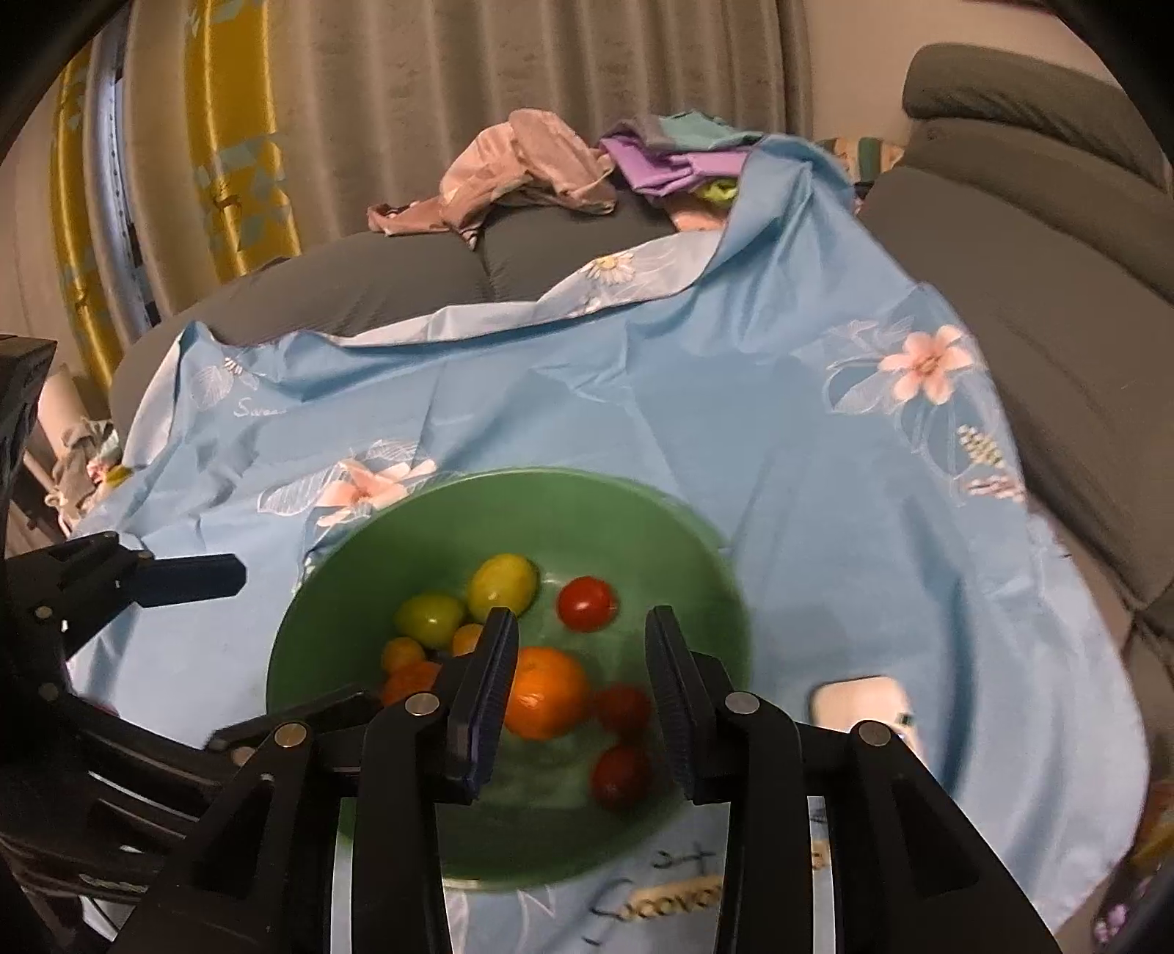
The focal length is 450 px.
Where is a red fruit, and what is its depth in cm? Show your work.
Pixel: (588, 604)
Edge pixels: (557, 613), (614, 594)
Span in the image = sqrt((614 - 557)**2 + (613 - 594)**2) = 60 px
Real span ~ 3.3 cm
Depth = focal length * real span / span in the image = 450 * 3.3 / 60 = 24.8 cm
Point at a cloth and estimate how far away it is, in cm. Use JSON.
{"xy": [527, 160], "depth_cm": 47.7}
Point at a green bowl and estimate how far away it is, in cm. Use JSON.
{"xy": [536, 826], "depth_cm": 16.7}
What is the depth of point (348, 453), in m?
0.41
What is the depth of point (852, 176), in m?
0.58
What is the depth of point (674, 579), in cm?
21.5
